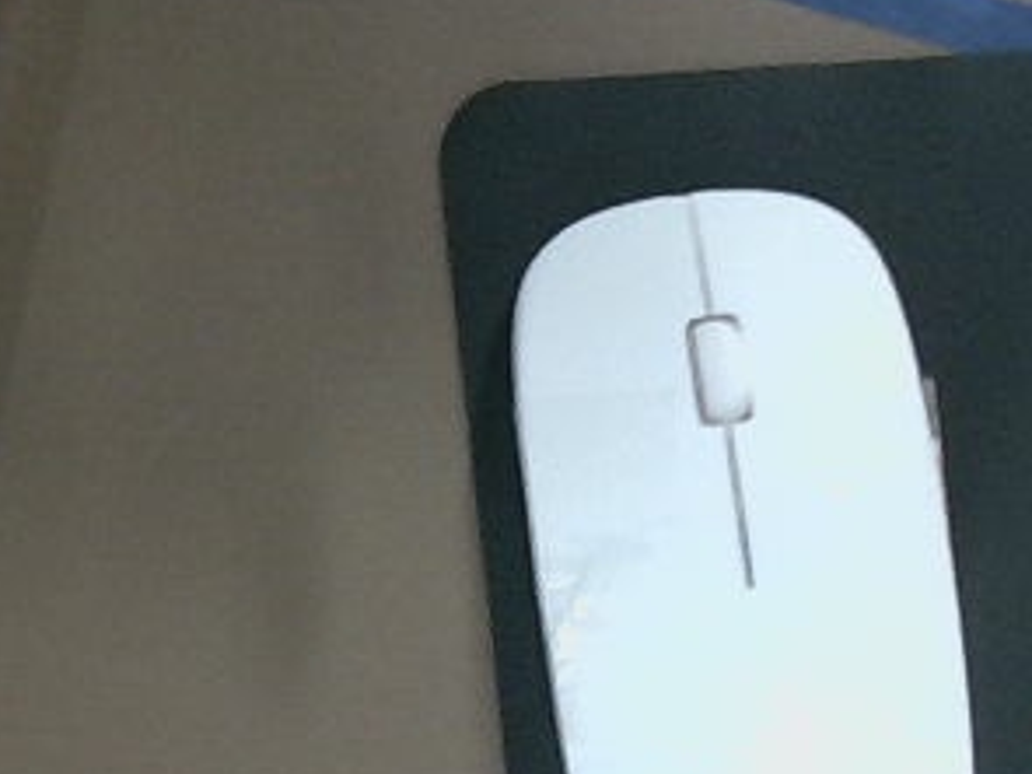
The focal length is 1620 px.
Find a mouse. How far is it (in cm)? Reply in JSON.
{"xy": [729, 443], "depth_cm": 23.3}
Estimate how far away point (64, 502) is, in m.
0.23
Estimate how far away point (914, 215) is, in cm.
24.2
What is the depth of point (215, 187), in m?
0.23
